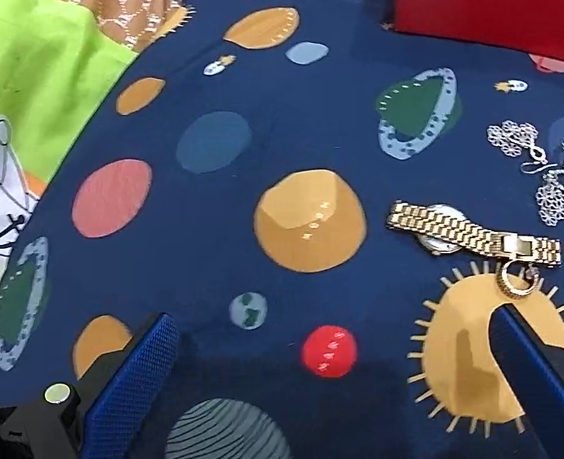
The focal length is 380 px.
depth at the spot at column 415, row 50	20 cm
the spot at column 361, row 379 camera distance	13 cm
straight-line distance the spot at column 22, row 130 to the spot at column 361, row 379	28 cm
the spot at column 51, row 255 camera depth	17 cm
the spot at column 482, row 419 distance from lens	11 cm
